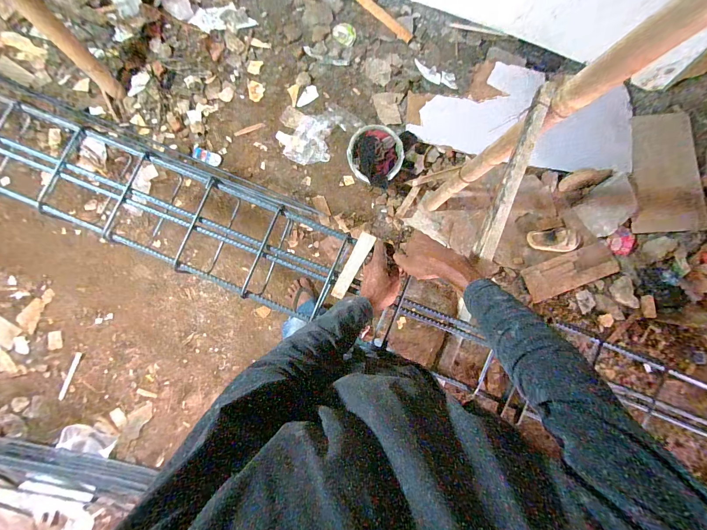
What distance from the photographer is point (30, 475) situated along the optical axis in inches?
47.07

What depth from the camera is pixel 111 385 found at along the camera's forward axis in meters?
1.286

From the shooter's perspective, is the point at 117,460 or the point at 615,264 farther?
the point at 615,264

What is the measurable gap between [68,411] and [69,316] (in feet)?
1.307

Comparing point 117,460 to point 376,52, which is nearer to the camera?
point 117,460

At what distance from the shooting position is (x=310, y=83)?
1531 millimetres

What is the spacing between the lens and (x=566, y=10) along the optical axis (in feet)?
4.765

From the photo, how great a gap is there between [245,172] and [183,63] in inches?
25.06

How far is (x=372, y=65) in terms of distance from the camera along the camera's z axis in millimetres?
1544

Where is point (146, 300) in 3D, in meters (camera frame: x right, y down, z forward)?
(-0.908, 0.155, 1.333)

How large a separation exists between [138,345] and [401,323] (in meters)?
1.148

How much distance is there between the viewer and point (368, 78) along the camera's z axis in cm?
154.9

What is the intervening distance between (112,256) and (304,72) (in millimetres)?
1252

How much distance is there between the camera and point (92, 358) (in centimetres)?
129.9

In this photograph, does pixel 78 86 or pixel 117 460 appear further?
pixel 78 86

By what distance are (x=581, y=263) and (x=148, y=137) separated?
2112mm

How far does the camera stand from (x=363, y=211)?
1462mm

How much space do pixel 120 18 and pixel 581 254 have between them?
2.484 metres

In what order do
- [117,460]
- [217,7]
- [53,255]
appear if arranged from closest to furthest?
[117,460], [53,255], [217,7]

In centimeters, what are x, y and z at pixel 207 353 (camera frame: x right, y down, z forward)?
(-62.7, 37.9, 130.5)

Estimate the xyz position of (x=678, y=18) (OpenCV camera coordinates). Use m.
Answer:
(0.455, -0.344, 0.425)

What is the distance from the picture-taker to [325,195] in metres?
1.470

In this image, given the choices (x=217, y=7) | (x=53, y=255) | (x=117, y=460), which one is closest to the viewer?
(x=117, y=460)
